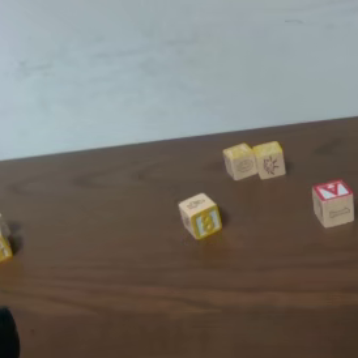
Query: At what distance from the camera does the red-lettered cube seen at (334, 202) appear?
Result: 362 mm
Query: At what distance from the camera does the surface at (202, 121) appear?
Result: 621 mm
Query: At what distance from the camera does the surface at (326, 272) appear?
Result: 329 mm
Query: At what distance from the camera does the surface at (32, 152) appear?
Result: 729 mm
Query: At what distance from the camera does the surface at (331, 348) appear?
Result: 269 mm
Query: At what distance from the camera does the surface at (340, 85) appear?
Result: 545 mm
